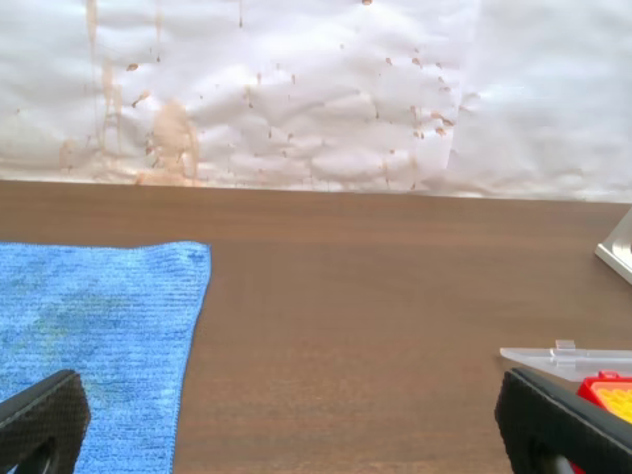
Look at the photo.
How much distance separates the camera from the stand @ (x=622, y=245)? Measure in centimeters. Number only.
Answer: 51.8
How far is the cloth @ (x=29, y=344) away from the stand @ (x=622, y=245)? Measure in centimeters. Number only.
Answer: 61.3
What's the camera depth reading for the cloth @ (x=29, y=344)? Measure in centimeters. Number only.
Answer: 31.1
Compute the norm of the vector from the surface at (x=156, y=428) to the surface at (x=87, y=447). Measure in centimeters. Number only.
Answer: 4.1
Quick one: the surface at (x=440, y=108) or the surface at (x=87, y=447), which is farther out from the camera?
Answer: surface at (x=440, y=108)
In this picture, how far from the camera is the surface at (x=170, y=36)? Measure in centimeters. Number only.
Answer: 52.2
So how far away from us is the surface at (x=179, y=316) in this picture? Measure in centimeters. Number only.
Answer: 35.7
